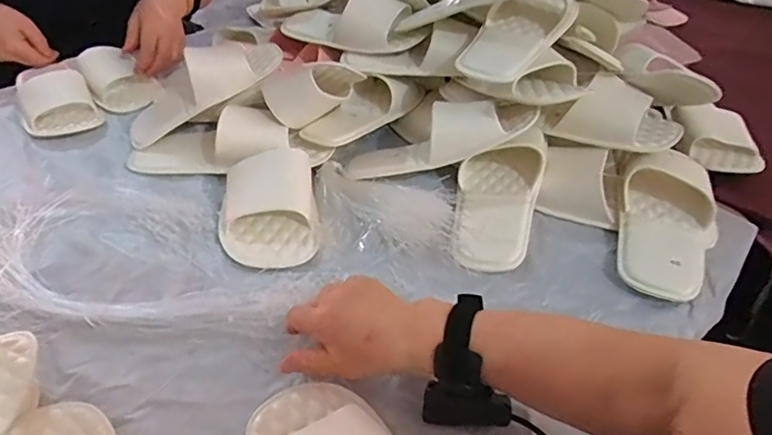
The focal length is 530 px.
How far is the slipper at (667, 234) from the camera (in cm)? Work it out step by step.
Opposite edges: (671, 149), (666, 300)
Actual size across the view ≈ 17.1 cm
Apparent size = √((671 - 666)² + (300 - 149)²) = 151 px
Distance = focal length × actual size / apparent size = 530 × 17.1 / 151 = 60.0 cm
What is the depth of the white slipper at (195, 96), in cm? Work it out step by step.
Opposite edges: (130, 136), (279, 48)
Actual size across the view ≈ 23.2 cm
Apparent size = √((279 - 130)² + (136 - 48)²) = 173 px
Distance = focal length × actual size / apparent size = 530 × 23.2 / 173 = 71.1 cm
